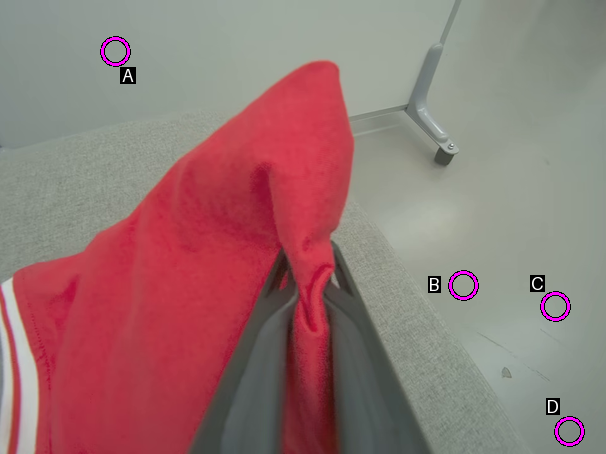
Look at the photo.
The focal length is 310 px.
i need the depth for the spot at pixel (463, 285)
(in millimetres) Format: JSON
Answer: {"value_mm": 563}
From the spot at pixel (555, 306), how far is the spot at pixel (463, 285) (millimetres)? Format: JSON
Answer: {"value_mm": 166}
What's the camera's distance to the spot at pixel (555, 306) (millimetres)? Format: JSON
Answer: {"value_mm": 553}
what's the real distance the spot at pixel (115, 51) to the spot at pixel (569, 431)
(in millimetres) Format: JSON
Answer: {"value_mm": 909}
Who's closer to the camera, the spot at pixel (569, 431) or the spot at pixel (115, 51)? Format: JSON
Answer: {"value": "spot at pixel (569, 431)"}
